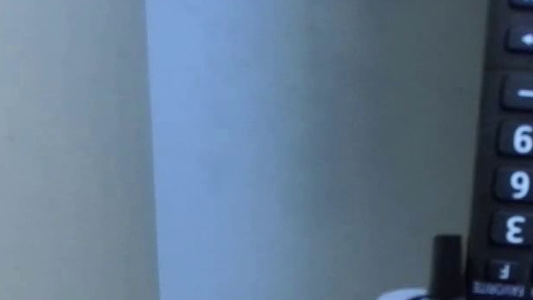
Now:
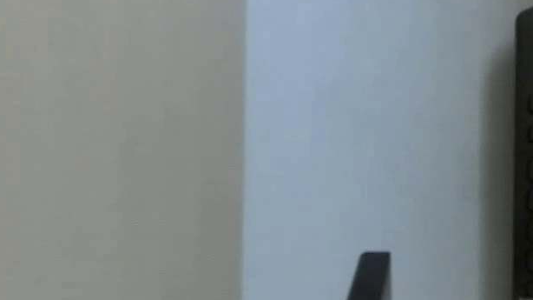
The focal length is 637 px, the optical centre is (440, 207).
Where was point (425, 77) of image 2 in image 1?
[258, 144]
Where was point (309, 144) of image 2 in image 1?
[192, 186]
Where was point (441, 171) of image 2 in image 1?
[271, 199]
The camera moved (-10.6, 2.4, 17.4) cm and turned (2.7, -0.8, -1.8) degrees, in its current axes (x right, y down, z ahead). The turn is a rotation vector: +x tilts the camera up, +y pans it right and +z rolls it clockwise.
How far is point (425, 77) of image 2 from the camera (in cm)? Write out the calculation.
Same point in image 1: (258, 144)
Lens distortion: small
Without the rotation = (258, 144) rotated by (-2.7, 0.8, 1.8) degrees = (270, 169)
Disparity in x = 270 - 425 = -155 px
Pixels from centre = 270 - 440 = -170 px
Depth = (focal length × move right - pixels from centre × move ahead) / disparity = (637 × (-10.6) - (-170) × 17.4) / (-155) = (-6752.2 - (-2958)) / (-155) = -3794.2 / (-155) = 24.5 cm
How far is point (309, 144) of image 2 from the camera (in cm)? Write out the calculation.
Same point in image 1: (192, 186)
Lens distortion: small
Without the rotation = (192, 186) rotated by (-2.7, 0.8, 1.8) degrees = (203, 208)
Disparity in x = 203 - 309 = -106 px
Pixels from centre = 203 - 440 = -237 px
Depth = (focal length × move right - pixels from centre × move ahead) / disparity = (637 × (-10.6) - (-237) × 17.4) / (-106) = (-6752.2 - (-4123.8)) / (-106) = -2628.4 / (-106) = 24.8 cm
